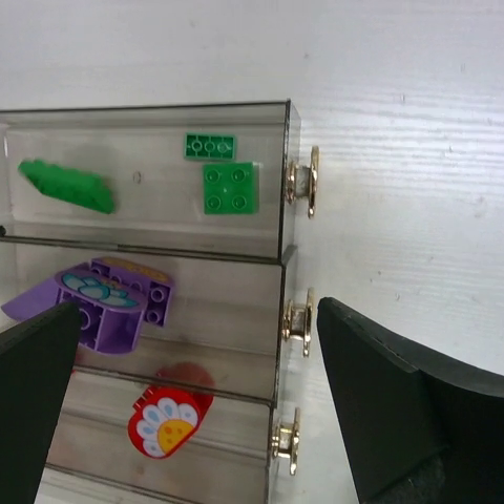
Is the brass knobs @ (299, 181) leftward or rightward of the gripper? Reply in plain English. Relative to the end effector, the brass knobs @ (299, 181) falls on the right.
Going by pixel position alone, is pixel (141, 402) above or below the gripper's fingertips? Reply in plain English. In the picture, pixel (141, 402) is below the gripper's fingertips.
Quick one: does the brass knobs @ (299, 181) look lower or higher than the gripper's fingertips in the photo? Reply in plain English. In the photo, the brass knobs @ (299, 181) appears higher than the gripper's fingertips.
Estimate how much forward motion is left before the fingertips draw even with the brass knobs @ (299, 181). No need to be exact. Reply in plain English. Along the gripper's pointing direction, the brass knobs @ (299, 181) lies ahead of the fingertips by 10 cm.
